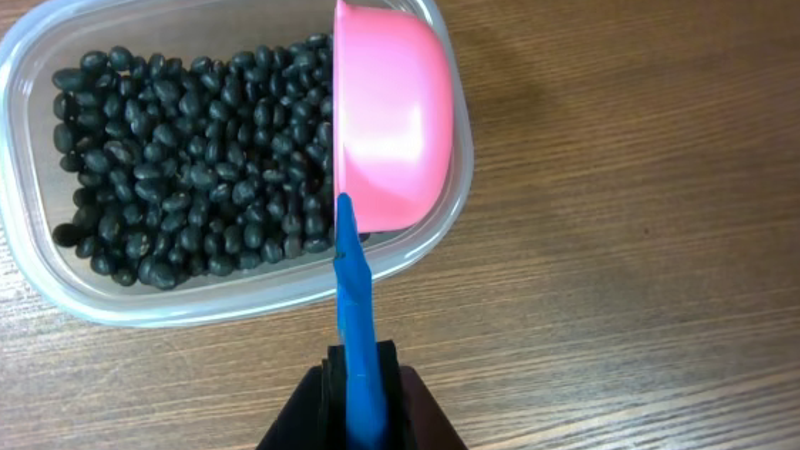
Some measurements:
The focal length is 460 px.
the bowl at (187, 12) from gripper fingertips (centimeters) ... 15
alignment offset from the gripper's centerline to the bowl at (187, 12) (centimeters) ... left by 7, up by 7
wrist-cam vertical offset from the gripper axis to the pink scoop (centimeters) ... up by 5
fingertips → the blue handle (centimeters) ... 2
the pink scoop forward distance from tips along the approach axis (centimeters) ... 7
